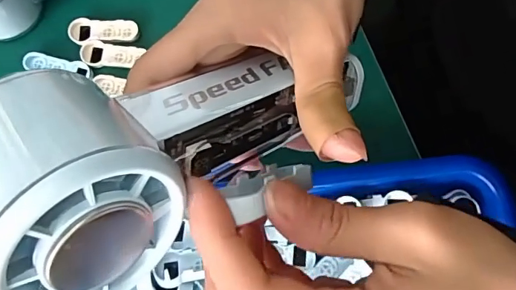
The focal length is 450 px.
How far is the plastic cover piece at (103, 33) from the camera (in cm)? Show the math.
Opposite edges: (67, 31), (139, 31)
Actual size ≈ 5.3 cm
Size in pixels = 139 - 67 = 72 px
Distance from the camera = focal length * actual size / size in pixels = 450 * 5.3 / 72 = 33.1 cm
